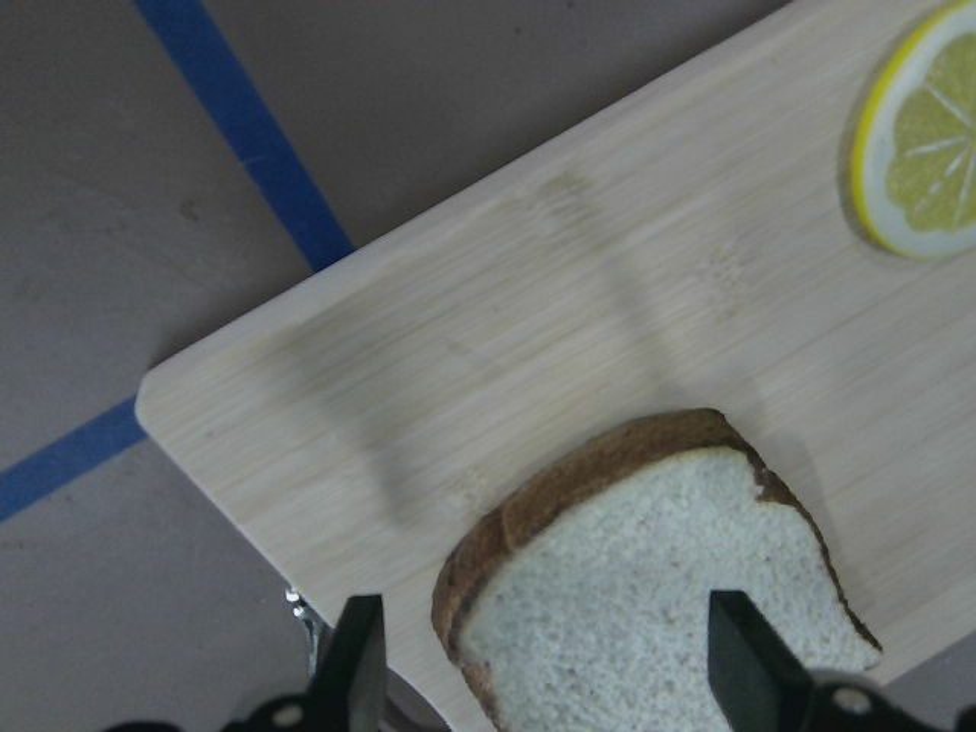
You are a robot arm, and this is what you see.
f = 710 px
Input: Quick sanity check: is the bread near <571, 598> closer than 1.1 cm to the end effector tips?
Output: no
